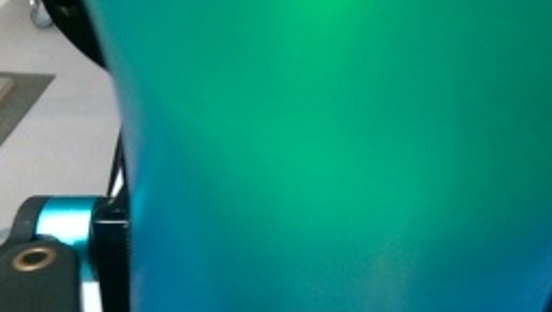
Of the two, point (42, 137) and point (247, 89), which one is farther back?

point (42, 137)

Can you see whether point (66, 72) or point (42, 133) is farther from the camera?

point (66, 72)

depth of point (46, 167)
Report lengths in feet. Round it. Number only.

4

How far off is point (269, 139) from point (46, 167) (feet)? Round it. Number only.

4

